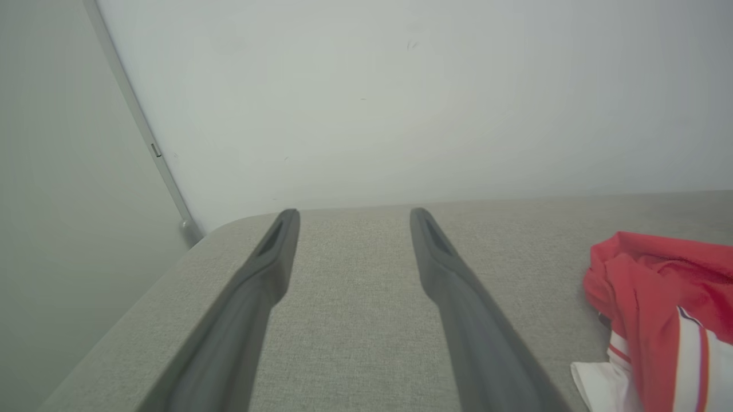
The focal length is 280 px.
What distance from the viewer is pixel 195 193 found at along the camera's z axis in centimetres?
83.4

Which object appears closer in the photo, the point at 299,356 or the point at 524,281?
the point at 299,356

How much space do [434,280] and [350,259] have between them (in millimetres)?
304

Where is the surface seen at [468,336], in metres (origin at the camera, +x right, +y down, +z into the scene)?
(0.023, 0.031, 0.062)

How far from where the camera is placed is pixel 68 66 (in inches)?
21.45

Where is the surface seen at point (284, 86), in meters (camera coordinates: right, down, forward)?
(-0.186, -0.252, 0.639)

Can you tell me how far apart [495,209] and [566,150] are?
31.2cm

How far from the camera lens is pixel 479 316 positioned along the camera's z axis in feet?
0.206

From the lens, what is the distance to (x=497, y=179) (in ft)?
2.163

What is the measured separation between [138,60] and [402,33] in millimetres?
637

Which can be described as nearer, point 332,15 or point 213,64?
point 332,15

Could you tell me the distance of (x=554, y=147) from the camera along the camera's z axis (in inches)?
23.89

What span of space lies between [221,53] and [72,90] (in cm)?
31.8

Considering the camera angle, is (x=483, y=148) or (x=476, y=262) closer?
(x=476, y=262)

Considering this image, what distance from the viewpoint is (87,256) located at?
1.953 feet

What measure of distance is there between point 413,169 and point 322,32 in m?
0.356

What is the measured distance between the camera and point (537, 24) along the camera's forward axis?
51.1 cm

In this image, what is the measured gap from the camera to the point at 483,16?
518 millimetres

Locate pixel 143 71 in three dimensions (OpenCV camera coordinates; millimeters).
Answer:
(-553, -311, 672)

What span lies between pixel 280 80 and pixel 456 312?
67.4 centimetres

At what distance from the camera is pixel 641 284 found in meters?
0.211

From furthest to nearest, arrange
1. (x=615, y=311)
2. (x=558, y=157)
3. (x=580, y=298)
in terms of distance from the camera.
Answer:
(x=558, y=157)
(x=580, y=298)
(x=615, y=311)

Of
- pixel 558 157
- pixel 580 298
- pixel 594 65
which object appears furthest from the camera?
pixel 558 157
